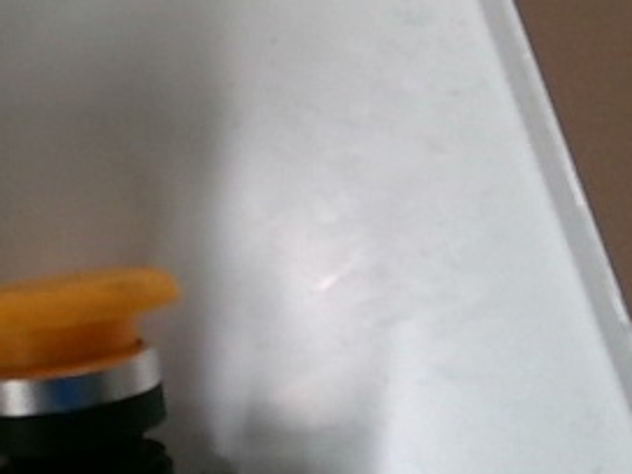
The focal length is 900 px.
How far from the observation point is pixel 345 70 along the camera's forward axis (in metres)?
0.164

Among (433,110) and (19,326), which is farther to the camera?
(433,110)

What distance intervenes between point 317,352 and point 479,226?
37 mm

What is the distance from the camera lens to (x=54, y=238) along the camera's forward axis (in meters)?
0.156

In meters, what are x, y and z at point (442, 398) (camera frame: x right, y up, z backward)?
(0.022, -0.029, -0.170)

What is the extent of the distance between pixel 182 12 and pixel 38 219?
0.045m

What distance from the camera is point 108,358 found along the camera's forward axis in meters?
0.132

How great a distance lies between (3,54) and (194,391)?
69 millimetres

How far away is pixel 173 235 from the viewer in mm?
160

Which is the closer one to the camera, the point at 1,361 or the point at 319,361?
the point at 1,361

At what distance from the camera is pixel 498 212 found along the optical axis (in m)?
0.170

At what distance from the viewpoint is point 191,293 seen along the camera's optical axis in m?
0.161

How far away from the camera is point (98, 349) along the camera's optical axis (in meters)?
0.134

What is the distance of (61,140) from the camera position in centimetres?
15.6

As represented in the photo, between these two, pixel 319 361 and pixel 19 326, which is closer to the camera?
pixel 19 326

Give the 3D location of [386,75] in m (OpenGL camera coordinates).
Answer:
(0.012, 0.029, -0.166)

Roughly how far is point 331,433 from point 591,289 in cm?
5.4

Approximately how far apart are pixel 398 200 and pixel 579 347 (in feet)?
0.140

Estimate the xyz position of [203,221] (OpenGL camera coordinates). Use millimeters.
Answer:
(-21, 3, -161)

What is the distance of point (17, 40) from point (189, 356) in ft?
0.212

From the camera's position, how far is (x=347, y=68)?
16.5cm
